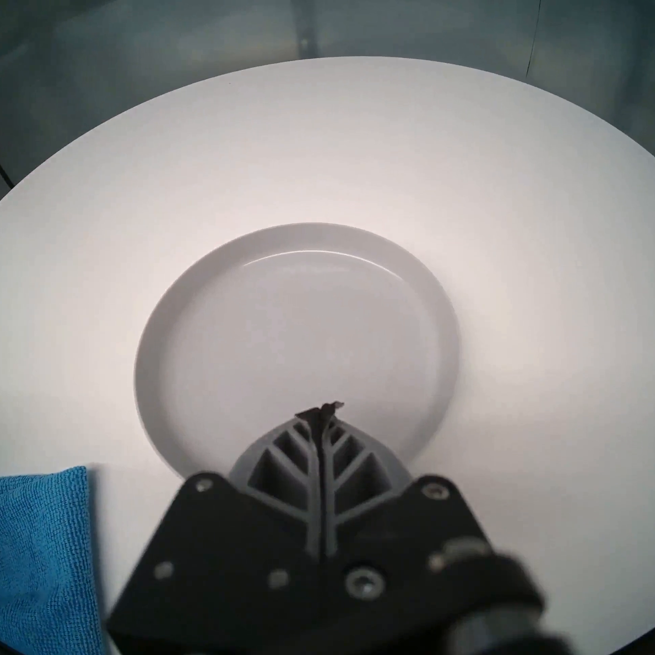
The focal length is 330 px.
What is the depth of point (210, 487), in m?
0.08
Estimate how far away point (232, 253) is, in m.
0.24
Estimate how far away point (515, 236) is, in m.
0.24
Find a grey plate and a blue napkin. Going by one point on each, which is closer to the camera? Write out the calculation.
Grey plate: pixel (293, 319), depth ≈ 21.4 cm
Blue napkin: pixel (19, 536), depth ≈ 13.8 cm
Comparison: 13.8 < 21.4
Answer: blue napkin
